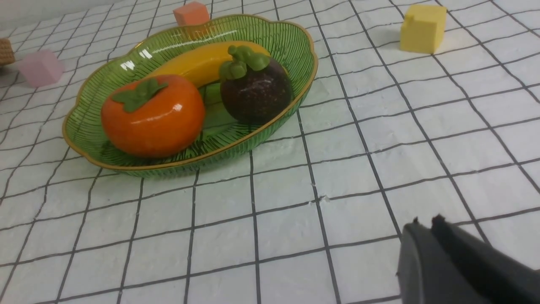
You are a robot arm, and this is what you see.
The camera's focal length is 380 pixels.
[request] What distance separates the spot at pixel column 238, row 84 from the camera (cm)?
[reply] about 32.7 cm
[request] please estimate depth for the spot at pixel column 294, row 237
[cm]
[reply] about 26.4 cm
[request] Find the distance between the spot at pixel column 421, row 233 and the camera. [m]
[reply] about 0.098 m
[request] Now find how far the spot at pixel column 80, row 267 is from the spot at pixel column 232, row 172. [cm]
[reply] about 13.3 cm
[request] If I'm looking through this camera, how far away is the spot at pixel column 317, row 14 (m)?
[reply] about 0.508 m
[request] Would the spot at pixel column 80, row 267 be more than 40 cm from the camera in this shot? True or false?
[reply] false
